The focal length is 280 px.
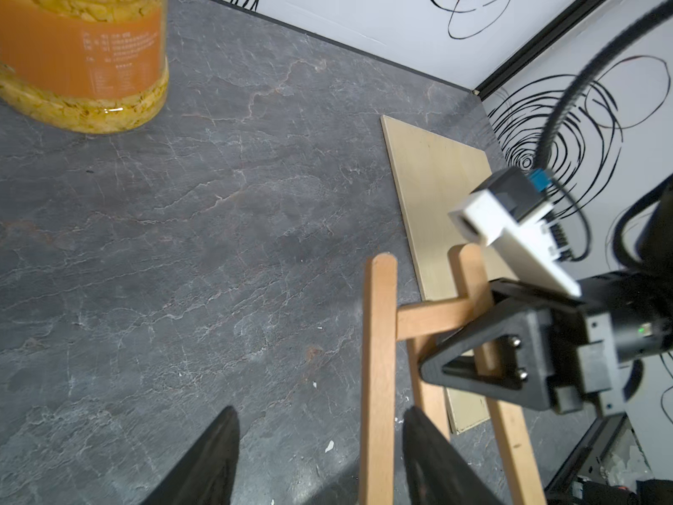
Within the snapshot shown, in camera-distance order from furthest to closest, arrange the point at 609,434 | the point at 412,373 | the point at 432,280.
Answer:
1. the point at 609,434
2. the point at 432,280
3. the point at 412,373

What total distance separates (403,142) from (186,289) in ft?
1.317

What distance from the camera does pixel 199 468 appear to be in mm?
65

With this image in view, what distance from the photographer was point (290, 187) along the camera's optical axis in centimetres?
33.8

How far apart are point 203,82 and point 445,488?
0.385 metres

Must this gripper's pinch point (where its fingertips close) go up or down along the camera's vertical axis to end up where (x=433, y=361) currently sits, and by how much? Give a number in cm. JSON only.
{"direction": "down", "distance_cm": 2.0}

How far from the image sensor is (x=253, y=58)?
1.212 feet

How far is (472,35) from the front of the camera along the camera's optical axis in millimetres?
609

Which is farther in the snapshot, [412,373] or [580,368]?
[412,373]

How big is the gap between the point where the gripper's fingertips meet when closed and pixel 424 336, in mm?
132

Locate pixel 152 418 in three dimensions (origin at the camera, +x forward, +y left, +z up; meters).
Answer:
(0.204, 0.138, -0.117)

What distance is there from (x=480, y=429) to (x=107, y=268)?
463 mm

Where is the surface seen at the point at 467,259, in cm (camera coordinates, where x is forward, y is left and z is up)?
(20.7, -9.3, -0.5)

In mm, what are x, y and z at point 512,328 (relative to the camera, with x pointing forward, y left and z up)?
(186, -112, -46)

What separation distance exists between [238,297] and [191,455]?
0.675 feet

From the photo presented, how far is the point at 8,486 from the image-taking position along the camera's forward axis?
158 millimetres

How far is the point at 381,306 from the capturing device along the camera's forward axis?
18.2 cm

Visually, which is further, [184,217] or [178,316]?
[184,217]

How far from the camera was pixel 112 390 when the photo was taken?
7.74 inches

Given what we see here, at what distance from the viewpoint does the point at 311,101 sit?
40.4 cm

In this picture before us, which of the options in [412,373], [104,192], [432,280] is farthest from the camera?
[432,280]

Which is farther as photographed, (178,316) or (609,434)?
(609,434)

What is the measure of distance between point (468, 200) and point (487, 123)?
64.4cm

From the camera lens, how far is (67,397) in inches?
7.19

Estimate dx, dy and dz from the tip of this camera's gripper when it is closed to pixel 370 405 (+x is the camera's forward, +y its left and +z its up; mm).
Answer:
(81, -25, -38)

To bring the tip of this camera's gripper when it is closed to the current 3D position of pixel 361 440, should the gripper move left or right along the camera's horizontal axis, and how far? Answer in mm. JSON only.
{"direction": "right", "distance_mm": 20}

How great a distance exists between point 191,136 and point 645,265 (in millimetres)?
384
